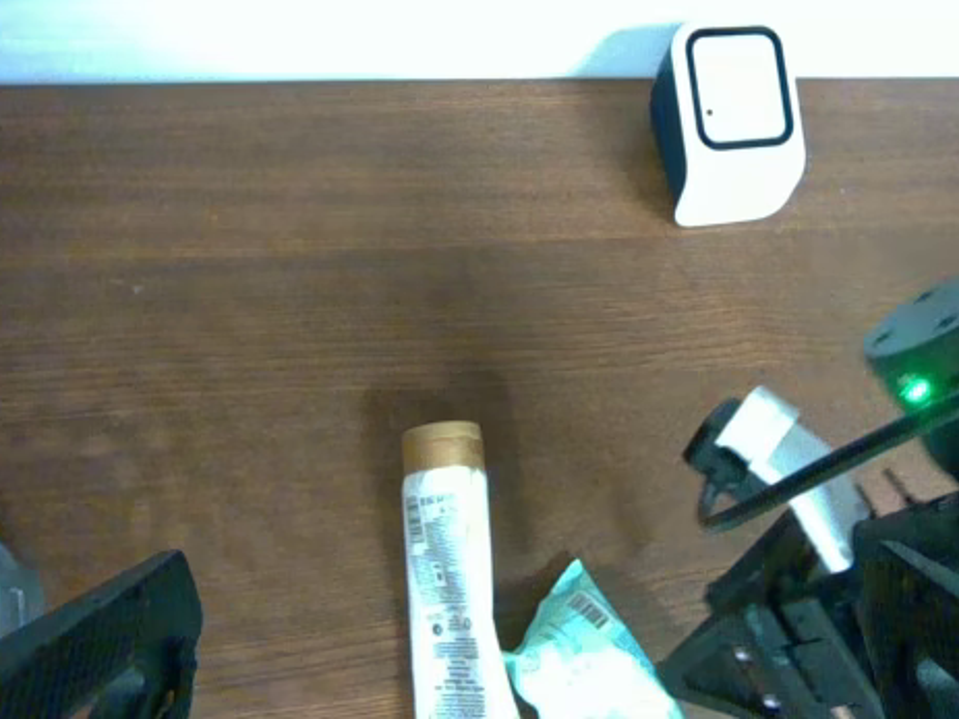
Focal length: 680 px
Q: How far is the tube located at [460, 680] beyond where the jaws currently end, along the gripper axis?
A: 6.5in
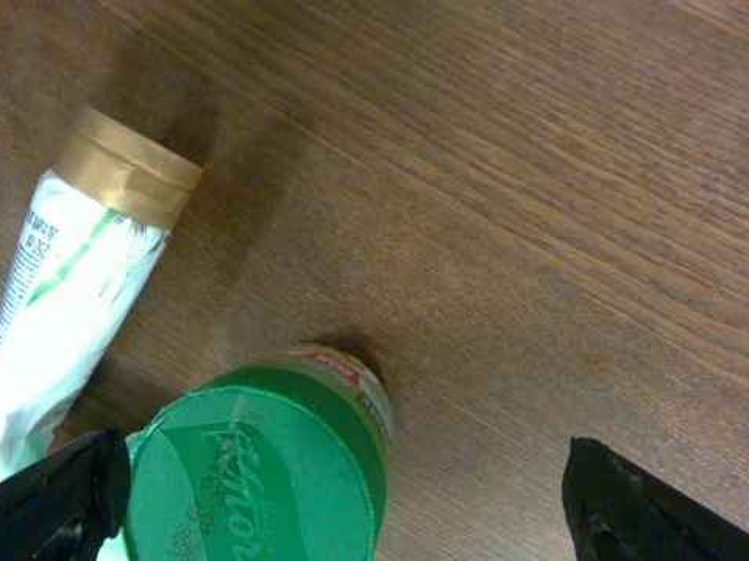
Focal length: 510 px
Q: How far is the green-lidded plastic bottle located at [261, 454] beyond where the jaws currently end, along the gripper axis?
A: 0.4in
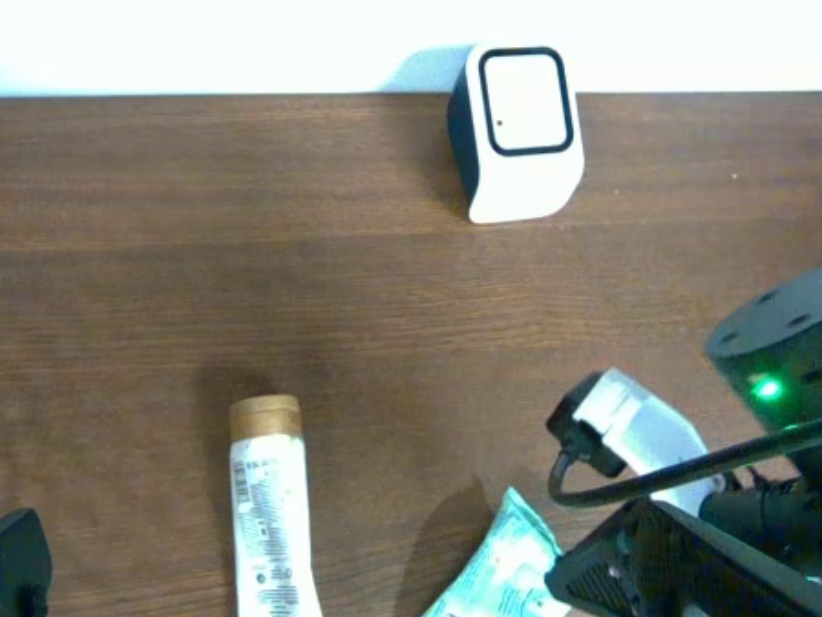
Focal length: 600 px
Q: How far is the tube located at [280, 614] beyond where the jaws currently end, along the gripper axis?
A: 6.6in
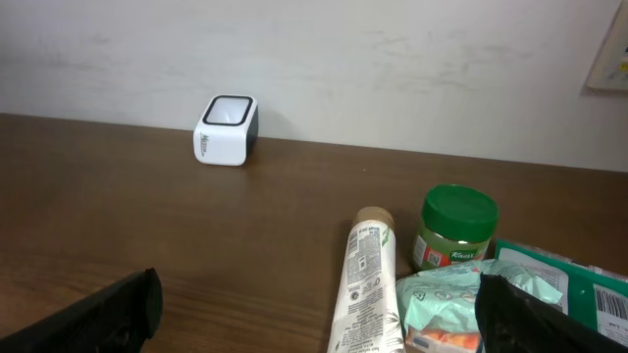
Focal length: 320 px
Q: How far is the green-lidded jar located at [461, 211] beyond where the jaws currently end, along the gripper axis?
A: 7.2in
